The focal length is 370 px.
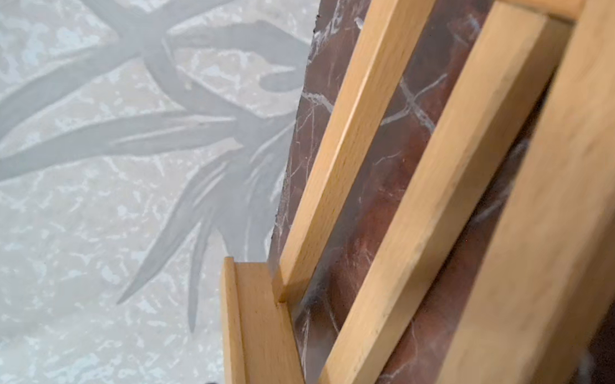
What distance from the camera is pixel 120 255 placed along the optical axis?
14.31 inches

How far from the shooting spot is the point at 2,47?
0.30 m

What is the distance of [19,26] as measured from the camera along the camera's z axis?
0.982ft

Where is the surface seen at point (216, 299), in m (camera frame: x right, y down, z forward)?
(-0.089, 0.102, 0.400)

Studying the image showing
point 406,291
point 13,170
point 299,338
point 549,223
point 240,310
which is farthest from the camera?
point 13,170

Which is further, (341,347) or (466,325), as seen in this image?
(341,347)

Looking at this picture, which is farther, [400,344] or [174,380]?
[174,380]

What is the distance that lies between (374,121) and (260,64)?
228mm

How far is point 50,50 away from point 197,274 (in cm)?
20.7

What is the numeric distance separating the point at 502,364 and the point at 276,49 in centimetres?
32.4

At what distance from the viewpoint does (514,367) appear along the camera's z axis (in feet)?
0.20

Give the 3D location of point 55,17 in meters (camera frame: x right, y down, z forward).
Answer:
(-0.180, -0.119, 0.302)

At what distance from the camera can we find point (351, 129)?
143 mm

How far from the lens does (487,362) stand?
6.6 centimetres

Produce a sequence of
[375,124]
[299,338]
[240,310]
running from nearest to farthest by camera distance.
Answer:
[375,124], [240,310], [299,338]

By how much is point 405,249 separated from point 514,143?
4.4 centimetres

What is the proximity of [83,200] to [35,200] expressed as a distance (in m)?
0.03

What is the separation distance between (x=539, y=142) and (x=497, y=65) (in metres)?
0.04

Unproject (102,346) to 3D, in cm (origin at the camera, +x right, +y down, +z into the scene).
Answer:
(-18.6, 13.5, 38.3)

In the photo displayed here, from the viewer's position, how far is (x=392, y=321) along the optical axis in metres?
0.12

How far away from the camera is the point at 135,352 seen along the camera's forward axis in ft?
1.29

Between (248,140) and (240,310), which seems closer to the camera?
(240,310)

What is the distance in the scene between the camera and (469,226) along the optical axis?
0.361 feet
